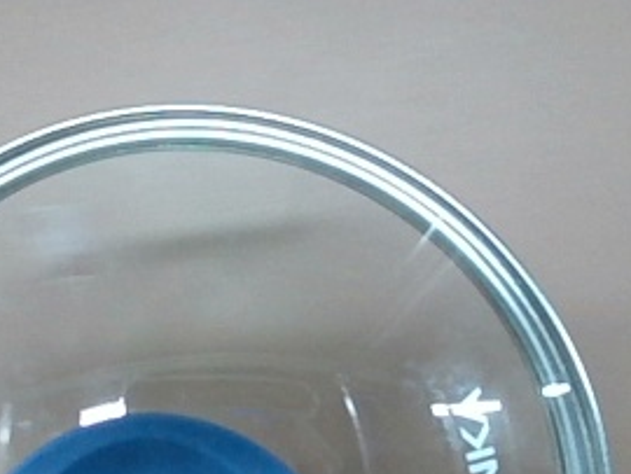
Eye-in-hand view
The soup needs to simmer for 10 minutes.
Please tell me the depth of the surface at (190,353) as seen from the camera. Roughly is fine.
31 cm
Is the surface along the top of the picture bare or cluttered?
Bare
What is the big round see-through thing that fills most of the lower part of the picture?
It looks like a clear glass lid.
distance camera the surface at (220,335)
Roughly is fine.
31 cm
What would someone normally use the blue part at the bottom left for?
Gripping and lifting
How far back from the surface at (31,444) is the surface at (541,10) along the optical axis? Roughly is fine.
6 cm
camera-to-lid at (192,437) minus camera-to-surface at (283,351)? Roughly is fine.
-17 cm
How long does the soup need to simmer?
10 minutes
